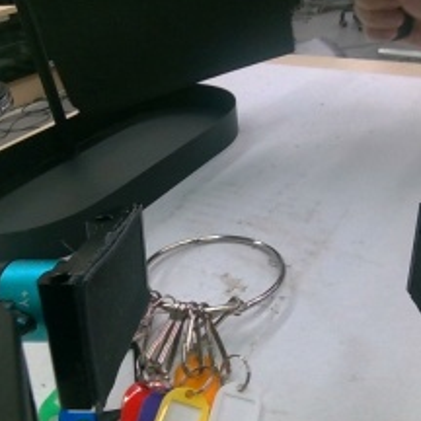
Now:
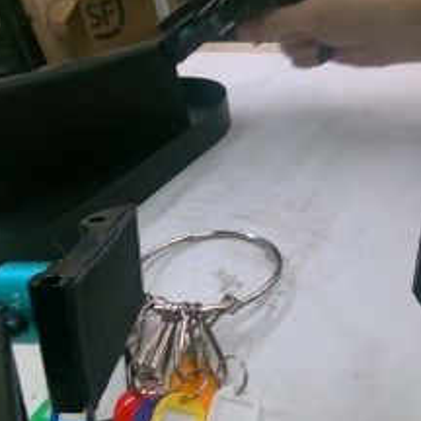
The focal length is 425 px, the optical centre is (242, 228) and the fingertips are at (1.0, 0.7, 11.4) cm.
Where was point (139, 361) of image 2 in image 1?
[147, 356]
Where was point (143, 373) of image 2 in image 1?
[150, 367]
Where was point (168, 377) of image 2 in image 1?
[174, 372]
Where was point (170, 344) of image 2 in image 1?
[177, 340]
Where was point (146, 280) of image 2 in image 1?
[153, 280]
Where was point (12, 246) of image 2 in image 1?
[22, 240]
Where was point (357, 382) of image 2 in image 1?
[353, 385]
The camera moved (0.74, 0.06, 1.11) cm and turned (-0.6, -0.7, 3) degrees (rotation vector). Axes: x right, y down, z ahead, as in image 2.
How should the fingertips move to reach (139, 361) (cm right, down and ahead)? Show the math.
Match in image 1: (147, 356)
Lens distortion: small
With the camera's turn undone = (147, 356) rotated by (0.6, 0.7, -3) degrees = (159, 355)
Shift in x = 159 − 139 = 20 px
Pixels from centre = 159 − 242 = -83 px
Depth = (focal length × move right − pixels from centre × move ahead) ÷ shift = (425 × 0.74 − (-83) × 1.11) ÷ 20 = (314.5 − (-92.13)) ÷ 20 = 406.63 ÷ 20 = 20.3 cm
Right of the camera = (x − centre x) × depth ÷ focal length = (139 − 242) × 20.3 ÷ 425 = -4.9 cm
Down from the camera = (y − centre y) × depth ÷ focal length = (361 − 228) × 20.3 ÷ 425 = 6.4 cm
Offset = (right, down, depth) − fingertips = (-4.9, 6.4, 20.3) − (1.0, 0.7, 11.4) = (-5.9, 5.7, 8.9) cm
Between the fingers? no
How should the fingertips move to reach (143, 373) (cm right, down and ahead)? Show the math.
Match in image 1: (150, 367)
Lens distortion: small
With the camera's turn undone = (150, 367) rotated by (0.6, 0.7, -3) degrees = (163, 366)
Shift in x = 163 − 143 = 20 px
Pixels from centre = 163 − 242 = -79 px
Depth = (focal length × move right − pixels from centre × move ahead) ÷ shift = (425 × 0.74 − (-79) × 1.11) ÷ 20 = (314.5 − (-87.69)) ÷ 20 = 402.19 ÷ 20 = 20.1 cm
Right of the camera = (x − centre x) × depth ÷ focal length = (143 − 242) × 20.1 ÷ 425 = -4.7 cm
Down from the camera = (y − centre y) × depth ÷ focal length = (373 − 228) × 20.1 ÷ 425 = 6.9 cm
Offset = (right, down, depth) − fingertips = (-4.7, 6.9, 20.1) − (1.0, 0.7, 11.4) = (-5.7, 6.2, 8.7) cm
Between the fingers? no
